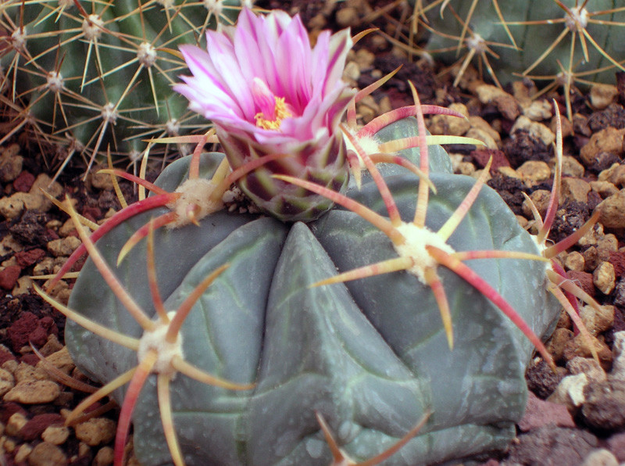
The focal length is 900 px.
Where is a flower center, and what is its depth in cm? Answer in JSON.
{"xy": [268, 106], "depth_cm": 17.3}
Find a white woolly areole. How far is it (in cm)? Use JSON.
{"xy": [419, 248], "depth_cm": 16.2}
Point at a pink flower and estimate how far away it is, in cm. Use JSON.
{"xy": [274, 105], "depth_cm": 17.3}
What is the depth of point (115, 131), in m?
0.258
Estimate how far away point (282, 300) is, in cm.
16.8
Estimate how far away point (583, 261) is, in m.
0.236
